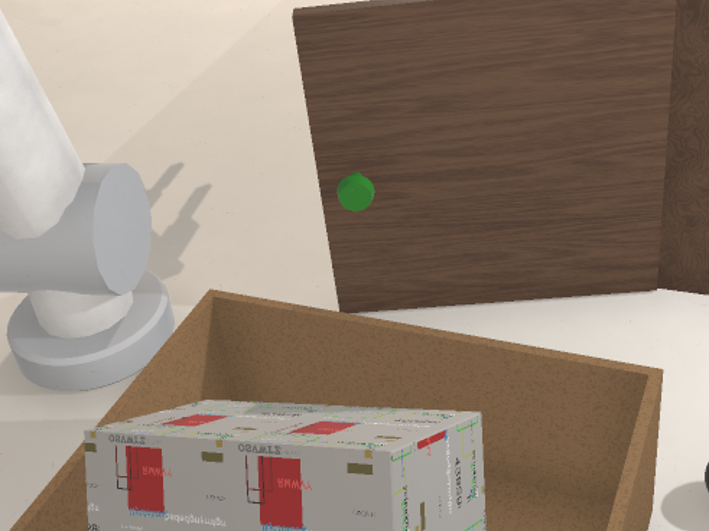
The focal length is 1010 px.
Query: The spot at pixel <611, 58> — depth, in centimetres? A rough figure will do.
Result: 70 cm
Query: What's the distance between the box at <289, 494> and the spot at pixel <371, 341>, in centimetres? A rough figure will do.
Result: 22 cm
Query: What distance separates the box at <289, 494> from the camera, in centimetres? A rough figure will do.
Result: 44 cm
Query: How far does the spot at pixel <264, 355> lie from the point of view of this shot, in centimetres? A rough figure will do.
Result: 70 cm
